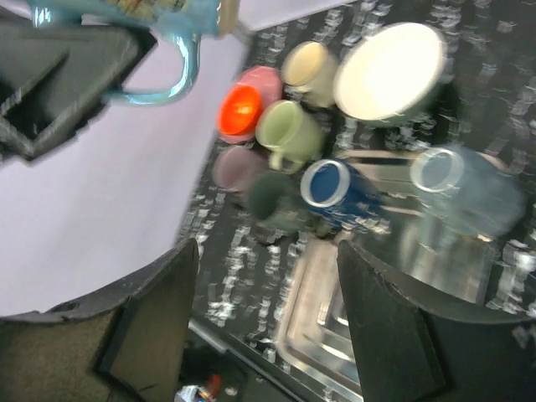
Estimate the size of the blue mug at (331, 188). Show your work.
Actual size ≈ 13.0 cm
Opposite edges: (305, 170), (377, 220)
Apparent size = √((377 − 305)² + (220 − 170)²) = 88 px
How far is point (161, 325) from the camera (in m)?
0.098
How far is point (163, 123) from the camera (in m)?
0.784
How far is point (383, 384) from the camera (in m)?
0.088
